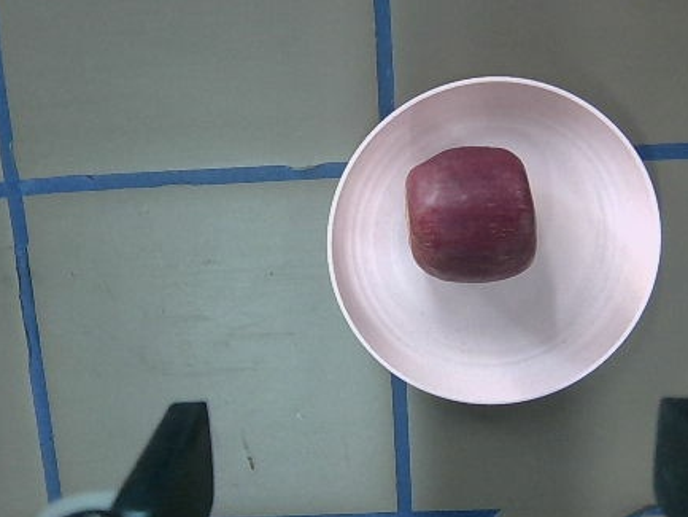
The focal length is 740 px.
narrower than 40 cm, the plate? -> Yes
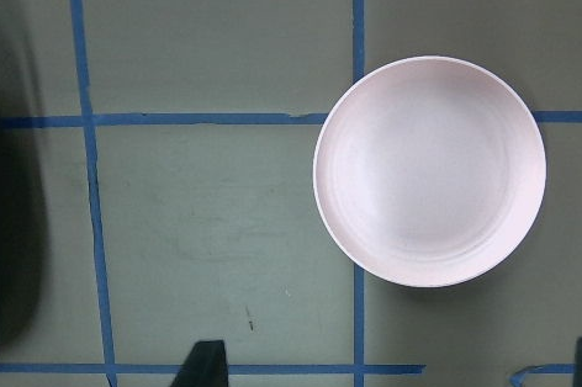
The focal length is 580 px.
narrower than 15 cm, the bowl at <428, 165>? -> No
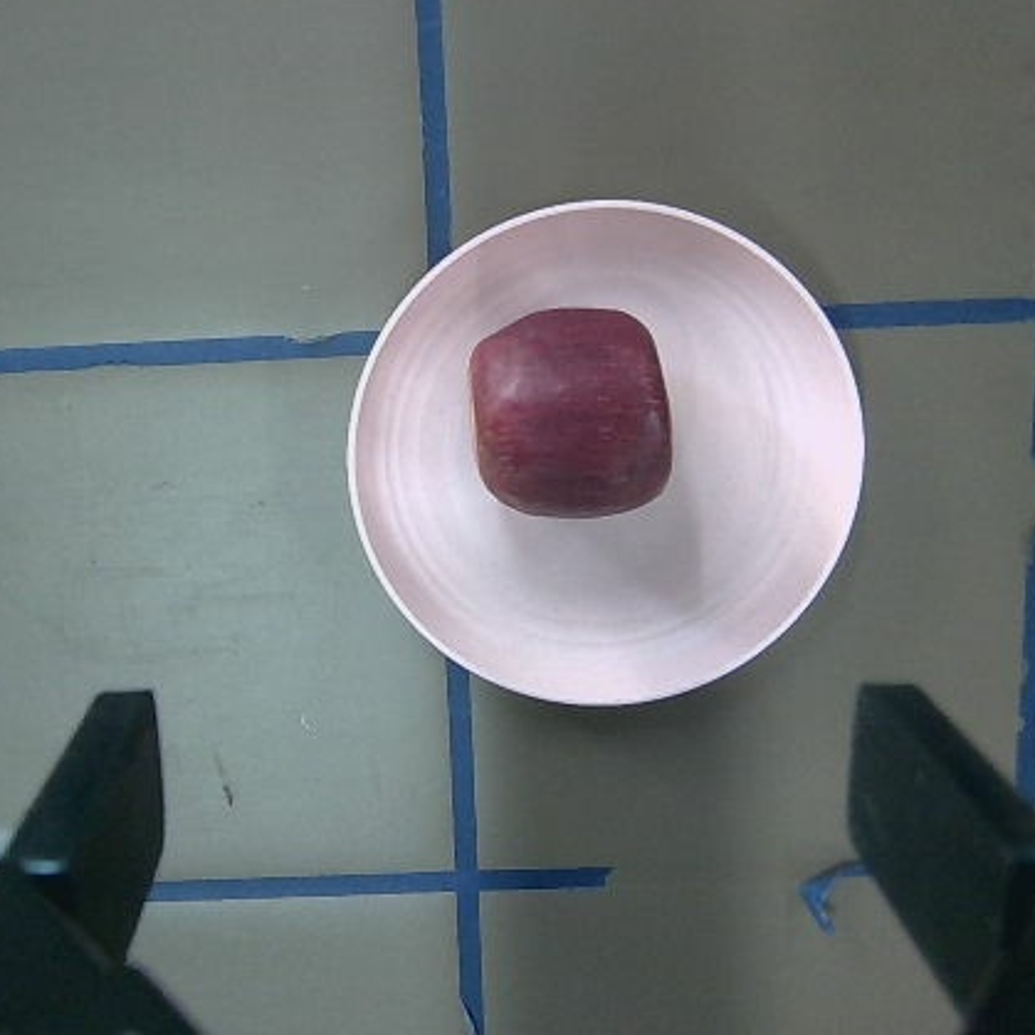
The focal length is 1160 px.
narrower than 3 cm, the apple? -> No
